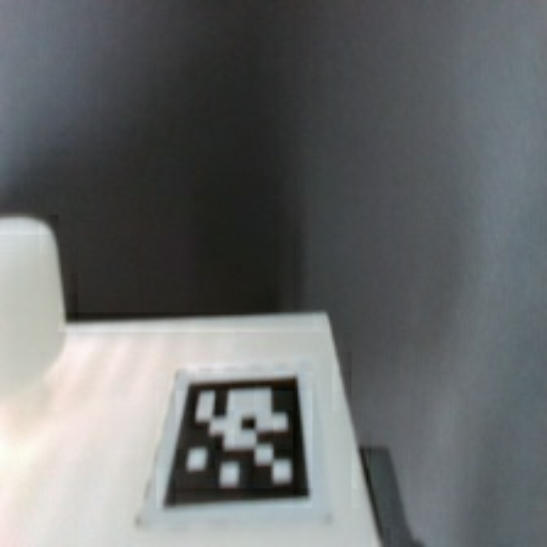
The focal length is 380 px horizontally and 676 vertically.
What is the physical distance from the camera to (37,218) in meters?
0.093

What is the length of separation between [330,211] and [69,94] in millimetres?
63

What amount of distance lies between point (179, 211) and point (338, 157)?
39 mm

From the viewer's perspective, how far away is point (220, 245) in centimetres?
9.6

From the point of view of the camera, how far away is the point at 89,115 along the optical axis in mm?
90

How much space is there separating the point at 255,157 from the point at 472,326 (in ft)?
0.206

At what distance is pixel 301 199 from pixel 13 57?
0.068 metres

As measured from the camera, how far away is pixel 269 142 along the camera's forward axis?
0.092 meters

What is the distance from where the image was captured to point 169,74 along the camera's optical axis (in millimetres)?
88

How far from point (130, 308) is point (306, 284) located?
45 mm

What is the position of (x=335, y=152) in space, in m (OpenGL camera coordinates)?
(0.014, 0.016, -0.093)

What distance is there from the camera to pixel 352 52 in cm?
8.9

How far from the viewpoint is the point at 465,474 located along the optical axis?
0.112 m

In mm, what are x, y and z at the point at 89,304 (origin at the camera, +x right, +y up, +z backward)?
(-48, -5, -98)

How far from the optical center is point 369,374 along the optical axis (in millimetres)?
105

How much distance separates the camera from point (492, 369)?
106 millimetres

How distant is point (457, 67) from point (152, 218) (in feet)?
0.248

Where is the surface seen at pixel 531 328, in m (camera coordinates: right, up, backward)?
(0.068, -0.009, -0.104)
